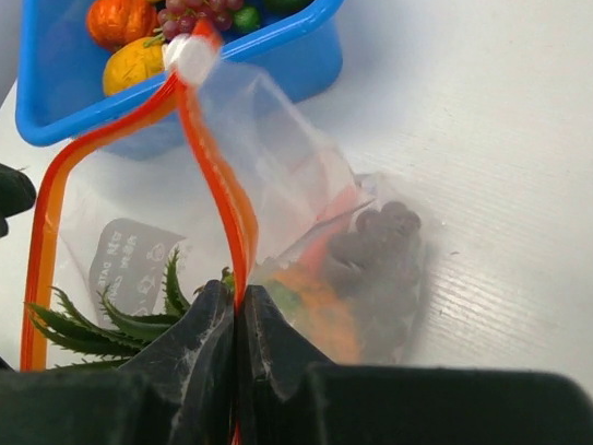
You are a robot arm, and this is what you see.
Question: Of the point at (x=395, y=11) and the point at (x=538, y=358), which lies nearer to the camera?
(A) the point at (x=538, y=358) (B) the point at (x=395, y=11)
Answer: A

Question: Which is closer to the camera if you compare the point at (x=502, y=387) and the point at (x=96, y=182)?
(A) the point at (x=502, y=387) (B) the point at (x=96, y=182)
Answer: A

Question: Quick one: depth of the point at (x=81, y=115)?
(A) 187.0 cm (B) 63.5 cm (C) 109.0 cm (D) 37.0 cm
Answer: D

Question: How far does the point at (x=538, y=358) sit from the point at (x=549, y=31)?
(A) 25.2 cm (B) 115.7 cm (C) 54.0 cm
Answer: A

